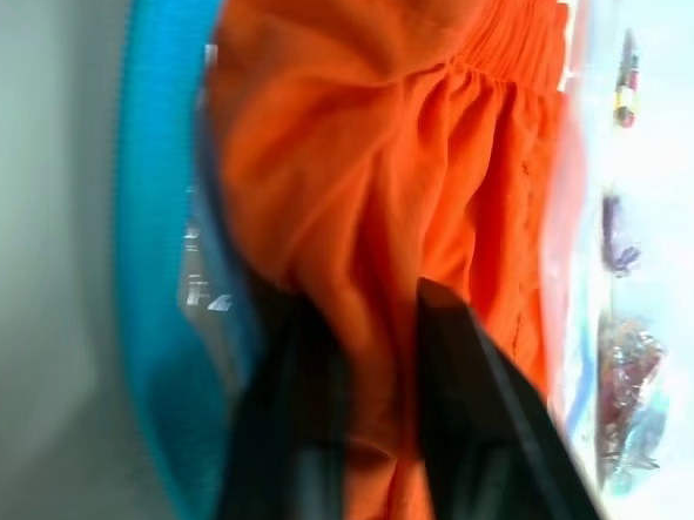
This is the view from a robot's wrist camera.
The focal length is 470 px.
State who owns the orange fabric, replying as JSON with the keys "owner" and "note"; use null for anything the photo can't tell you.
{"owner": null, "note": "The photo doesn't show who owns the fabric."}
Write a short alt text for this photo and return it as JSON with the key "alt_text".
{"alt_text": "Blurry close-up of bright orange gathered fabric between dark gripper fingers, with a blue strip on the left and small items on a pale surface at right."}
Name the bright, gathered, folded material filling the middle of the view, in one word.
Fabric
How far is point (425, 7) from where the picture was taken?
Roughly 76 mm from the viewpoint.
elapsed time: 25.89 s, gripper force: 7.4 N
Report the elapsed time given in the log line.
25.89 s
